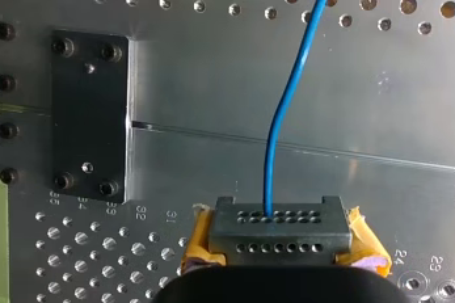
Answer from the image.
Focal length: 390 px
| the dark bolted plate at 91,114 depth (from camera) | 23.7 cm |
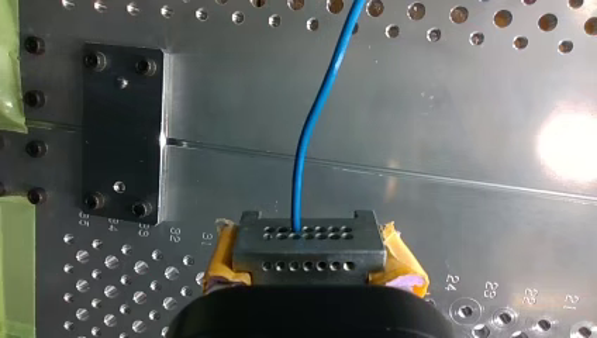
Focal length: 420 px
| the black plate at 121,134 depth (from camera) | 24.3 cm |
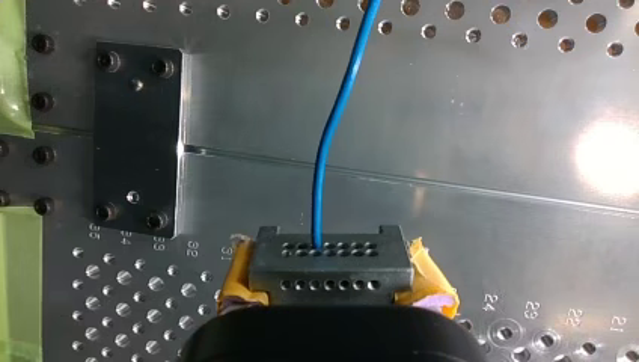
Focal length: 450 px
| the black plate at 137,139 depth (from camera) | 24.2 cm |
